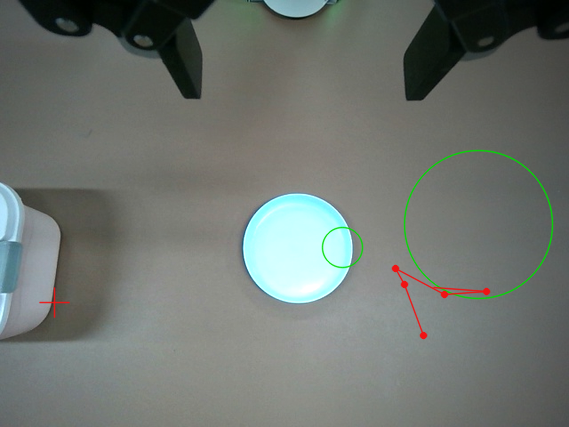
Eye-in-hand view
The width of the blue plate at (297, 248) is 18.7 centimetres.
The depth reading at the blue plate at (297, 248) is 59.9 centimetres.
